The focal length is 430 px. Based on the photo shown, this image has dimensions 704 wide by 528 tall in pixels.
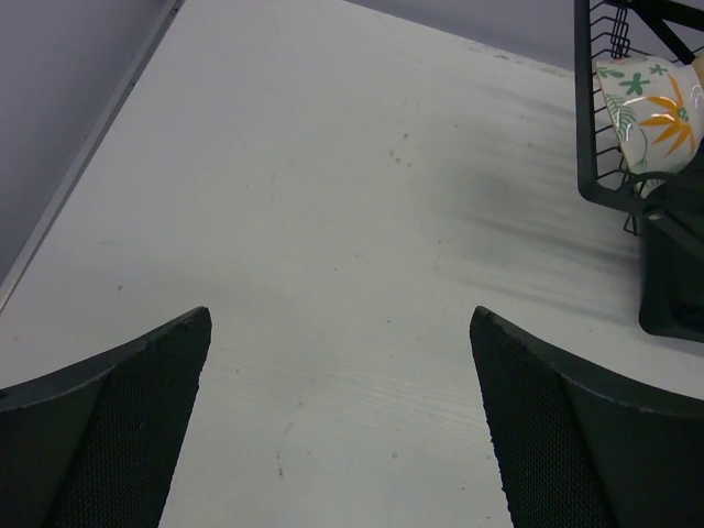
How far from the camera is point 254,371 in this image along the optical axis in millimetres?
371

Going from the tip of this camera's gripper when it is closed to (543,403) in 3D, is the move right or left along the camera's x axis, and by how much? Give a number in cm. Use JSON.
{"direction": "right", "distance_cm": 4.5}

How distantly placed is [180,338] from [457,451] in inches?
12.27

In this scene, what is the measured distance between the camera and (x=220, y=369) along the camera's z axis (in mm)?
366

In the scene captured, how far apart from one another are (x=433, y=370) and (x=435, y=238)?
0.138 metres

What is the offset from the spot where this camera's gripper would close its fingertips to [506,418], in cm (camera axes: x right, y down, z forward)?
(4.6, 1.4, -3.8)

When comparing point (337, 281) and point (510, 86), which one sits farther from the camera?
point (510, 86)

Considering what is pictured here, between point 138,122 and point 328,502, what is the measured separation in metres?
0.414

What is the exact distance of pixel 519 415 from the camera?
0.328ft

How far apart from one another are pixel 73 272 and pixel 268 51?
33.2cm

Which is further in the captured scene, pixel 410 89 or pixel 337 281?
pixel 410 89

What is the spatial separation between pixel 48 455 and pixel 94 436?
0.012 meters

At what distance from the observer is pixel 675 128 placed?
0.297 m

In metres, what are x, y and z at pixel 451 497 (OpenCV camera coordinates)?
(0.078, 0.193, 0.357)

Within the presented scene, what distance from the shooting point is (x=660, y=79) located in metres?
0.299

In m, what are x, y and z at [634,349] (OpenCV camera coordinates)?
(0.286, 0.085, 0.442)

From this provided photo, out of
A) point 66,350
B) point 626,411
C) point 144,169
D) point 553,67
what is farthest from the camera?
point 553,67

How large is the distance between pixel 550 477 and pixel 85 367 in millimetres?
102

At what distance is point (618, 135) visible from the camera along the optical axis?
0.305 m

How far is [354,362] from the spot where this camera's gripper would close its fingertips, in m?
0.247

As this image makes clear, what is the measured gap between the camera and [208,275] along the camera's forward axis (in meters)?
0.397

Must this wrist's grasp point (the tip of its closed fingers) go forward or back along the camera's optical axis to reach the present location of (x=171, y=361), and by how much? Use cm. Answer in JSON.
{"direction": "back", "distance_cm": 2.5}

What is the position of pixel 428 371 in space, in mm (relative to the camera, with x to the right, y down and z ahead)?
(64, 95, 395)

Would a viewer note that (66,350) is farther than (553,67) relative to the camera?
No

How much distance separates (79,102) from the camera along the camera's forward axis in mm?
448

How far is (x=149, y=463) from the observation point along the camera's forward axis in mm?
110

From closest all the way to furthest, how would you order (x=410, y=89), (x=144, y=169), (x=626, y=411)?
(x=626, y=411), (x=144, y=169), (x=410, y=89)
